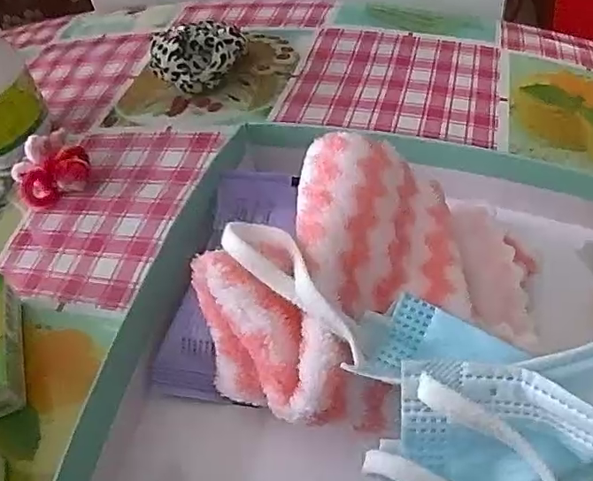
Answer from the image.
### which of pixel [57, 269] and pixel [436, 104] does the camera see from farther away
Pixel [436, 104]

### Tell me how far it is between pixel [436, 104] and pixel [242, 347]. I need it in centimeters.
Approx. 19.8 cm

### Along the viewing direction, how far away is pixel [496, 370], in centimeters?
Approx. 11.9 cm

